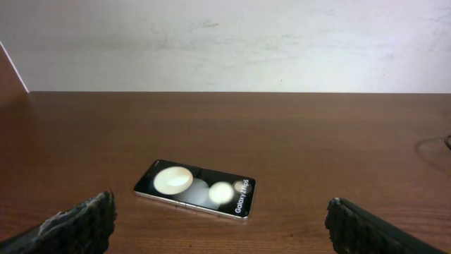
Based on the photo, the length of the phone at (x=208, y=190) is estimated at 16.3 cm.
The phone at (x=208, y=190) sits 31.7 cm from the camera.
